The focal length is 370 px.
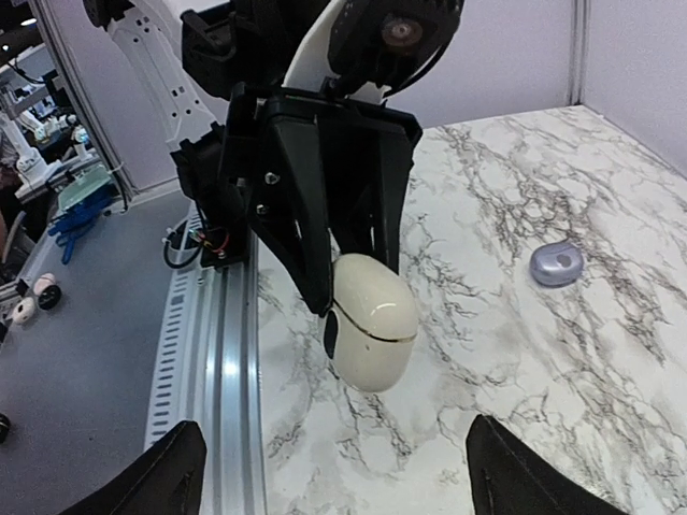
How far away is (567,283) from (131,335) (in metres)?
0.518

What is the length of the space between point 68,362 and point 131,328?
0.114 metres

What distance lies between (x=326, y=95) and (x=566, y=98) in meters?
0.830

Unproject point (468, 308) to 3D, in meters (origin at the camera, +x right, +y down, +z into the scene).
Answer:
(0.126, 0.051, 0.358)

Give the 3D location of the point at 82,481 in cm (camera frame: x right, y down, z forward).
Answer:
(-27.2, 23.6, 27.2)

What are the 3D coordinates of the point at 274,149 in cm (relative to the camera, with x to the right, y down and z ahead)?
(-2.9, -4.5, 14.8)

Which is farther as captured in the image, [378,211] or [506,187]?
[506,187]

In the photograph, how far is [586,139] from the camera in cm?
55.4

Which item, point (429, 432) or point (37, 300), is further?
point (37, 300)

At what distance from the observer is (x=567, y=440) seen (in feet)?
0.790

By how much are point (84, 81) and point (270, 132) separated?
651mm

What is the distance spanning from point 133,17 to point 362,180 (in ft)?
1.237

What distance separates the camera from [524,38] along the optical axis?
619 millimetres

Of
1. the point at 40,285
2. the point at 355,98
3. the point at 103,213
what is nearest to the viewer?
the point at 355,98

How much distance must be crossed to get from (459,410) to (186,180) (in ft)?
1.337

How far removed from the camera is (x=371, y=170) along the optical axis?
16.8 cm

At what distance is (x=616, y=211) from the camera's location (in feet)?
1.355

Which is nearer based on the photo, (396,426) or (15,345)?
(396,426)

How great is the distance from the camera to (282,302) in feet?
1.338

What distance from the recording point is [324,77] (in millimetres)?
167

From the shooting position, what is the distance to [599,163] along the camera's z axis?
0.495 meters

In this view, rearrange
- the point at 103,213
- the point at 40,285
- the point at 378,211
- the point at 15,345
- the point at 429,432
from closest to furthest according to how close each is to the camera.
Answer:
the point at 378,211
the point at 429,432
the point at 15,345
the point at 40,285
the point at 103,213

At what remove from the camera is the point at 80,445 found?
0.991 feet
